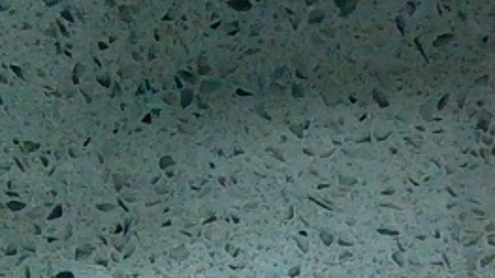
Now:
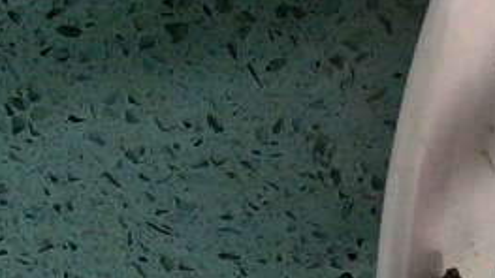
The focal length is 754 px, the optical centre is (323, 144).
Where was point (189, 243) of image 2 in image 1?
[349, 218]
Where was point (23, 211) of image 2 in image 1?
[189, 183]
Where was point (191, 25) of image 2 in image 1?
out of view
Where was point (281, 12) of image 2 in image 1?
out of view
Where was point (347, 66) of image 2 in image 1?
out of view
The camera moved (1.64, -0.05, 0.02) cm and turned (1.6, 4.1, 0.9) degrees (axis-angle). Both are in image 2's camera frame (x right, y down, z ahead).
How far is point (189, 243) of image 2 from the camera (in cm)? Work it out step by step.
Same point in image 1: (349, 218)
Lens distortion: small
Without the rotation = (349, 218) rotated by (-1.6, -4.1, -0.9) degrees = (296, 239)
Parallax in x = 296 - 189 = 107 px
Pixels from centre = 296 - 323 = -27 px
Depth = (focal length × move right - pixels from centre × move ahead) / parallax = (754 × 1.64 - (-27) × 0.02) / 107 = (1236.56 - (-0.54)) / 107 = 1237.1 / 107 = 11.6 cm
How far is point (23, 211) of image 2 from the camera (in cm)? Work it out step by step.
Same point in image 1: (189, 183)
Lens distortion: small
Without the rotation = (189, 183) rotated by (-1.6, -4.1, -0.9) degrees = (133, 207)
Parallax in x = 133 - 23 = 110 px
Pixels from centre = 133 - 323 = -190 px
Depth = (focal length × move right - pixels from centre × move ahead) / parallax = (754 × 1.64 - (-190) × 0.02) / 110 = (1236.56 - (-3.8)) / 110 = 1240.36 / 110 = 11.3 cm
